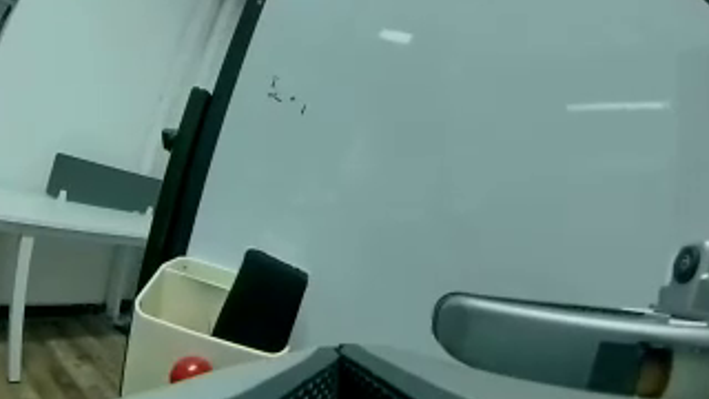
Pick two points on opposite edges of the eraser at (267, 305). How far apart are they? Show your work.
Physical size: about 5.1 cm
Opposite edges: (231, 290), (294, 316)
Size in the image = sqrt((294 - 231)^2 + (316 - 290)^2) = 68 px
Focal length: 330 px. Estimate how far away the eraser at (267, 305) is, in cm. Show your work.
Depth = focal length * physical size / size in the image = 330 * 5.1 / 68 = 24.7 cm
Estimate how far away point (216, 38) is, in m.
2.40
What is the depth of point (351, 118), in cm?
33.9
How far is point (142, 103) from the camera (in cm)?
209.5
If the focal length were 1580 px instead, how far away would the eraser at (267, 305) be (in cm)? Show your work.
Depth = focal length * physical size / size in the image = 1580 * 5.1 / 68 = 118.5 cm
